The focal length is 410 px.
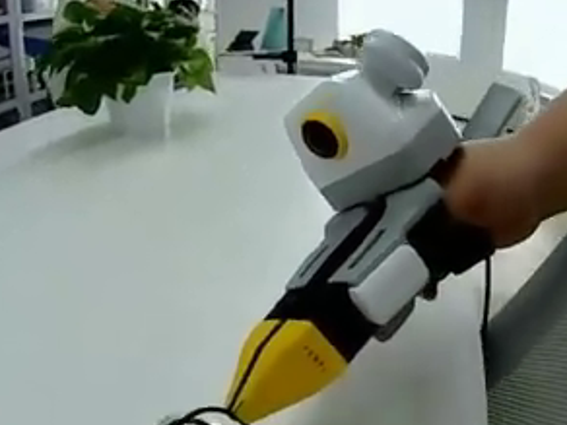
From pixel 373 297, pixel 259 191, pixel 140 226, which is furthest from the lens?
pixel 259 191

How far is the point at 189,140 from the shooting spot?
0.76m

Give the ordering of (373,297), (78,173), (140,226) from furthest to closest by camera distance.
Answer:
1. (78,173)
2. (140,226)
3. (373,297)

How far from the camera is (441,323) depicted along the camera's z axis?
1.016ft

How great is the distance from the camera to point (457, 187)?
19.1 centimetres

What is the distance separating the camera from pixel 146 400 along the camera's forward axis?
0.742 feet

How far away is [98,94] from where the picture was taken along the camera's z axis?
73.1 centimetres

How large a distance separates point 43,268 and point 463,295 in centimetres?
40.3

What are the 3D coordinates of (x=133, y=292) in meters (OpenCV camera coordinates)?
(-0.127, 0.065, 0.328)

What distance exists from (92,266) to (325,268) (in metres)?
0.26

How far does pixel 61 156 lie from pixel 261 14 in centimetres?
479.8

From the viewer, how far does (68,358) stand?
0.829 feet

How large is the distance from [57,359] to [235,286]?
159 mm

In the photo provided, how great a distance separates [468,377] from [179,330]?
0.22 m

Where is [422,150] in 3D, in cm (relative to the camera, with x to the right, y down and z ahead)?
(6.3, -3.0, 18.0)

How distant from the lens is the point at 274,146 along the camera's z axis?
2.375 feet

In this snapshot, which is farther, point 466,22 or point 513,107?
point 466,22

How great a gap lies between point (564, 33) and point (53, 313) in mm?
5575

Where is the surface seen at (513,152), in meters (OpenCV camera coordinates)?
(0.127, -0.039, 0.204)

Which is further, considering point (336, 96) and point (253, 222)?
point (253, 222)

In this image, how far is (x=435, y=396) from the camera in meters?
0.24

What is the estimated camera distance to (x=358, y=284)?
157 mm

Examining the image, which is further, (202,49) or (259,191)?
(202,49)
